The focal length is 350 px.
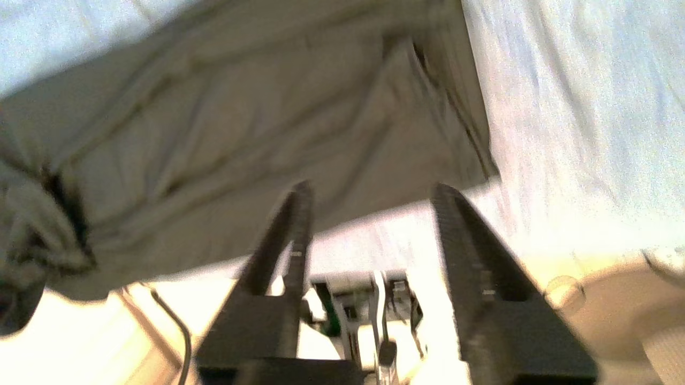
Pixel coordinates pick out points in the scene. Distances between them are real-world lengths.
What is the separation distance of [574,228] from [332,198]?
0.228 metres

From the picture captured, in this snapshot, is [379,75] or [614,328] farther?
[614,328]

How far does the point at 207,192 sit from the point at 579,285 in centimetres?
104.8

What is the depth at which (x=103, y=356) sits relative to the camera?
137.1 cm

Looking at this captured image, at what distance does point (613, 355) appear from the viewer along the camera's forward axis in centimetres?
101.6

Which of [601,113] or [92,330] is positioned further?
[92,330]

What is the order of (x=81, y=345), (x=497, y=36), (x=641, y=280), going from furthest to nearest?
(x=81, y=345), (x=641, y=280), (x=497, y=36)

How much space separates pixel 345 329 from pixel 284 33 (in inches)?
30.98

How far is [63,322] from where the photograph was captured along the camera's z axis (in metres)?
1.278

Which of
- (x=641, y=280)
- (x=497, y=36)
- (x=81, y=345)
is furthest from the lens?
(x=81, y=345)

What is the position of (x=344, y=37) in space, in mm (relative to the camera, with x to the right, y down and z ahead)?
(1, -120, 262)

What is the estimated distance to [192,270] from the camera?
0.410 meters

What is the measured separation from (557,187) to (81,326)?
166.1 centimetres

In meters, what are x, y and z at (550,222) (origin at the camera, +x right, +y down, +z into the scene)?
(0.193, 0.026, 0.321)

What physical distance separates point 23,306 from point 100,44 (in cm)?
32.3

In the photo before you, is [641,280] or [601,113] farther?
[641,280]

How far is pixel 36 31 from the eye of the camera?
31.8cm

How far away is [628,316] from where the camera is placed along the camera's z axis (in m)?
0.961

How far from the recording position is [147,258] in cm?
39.5

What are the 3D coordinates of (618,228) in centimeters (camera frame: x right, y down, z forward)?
(25.0, 3.1, 31.1)

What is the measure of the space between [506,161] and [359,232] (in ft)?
0.517

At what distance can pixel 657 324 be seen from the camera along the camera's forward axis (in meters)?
0.914

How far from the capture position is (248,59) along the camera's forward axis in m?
0.280
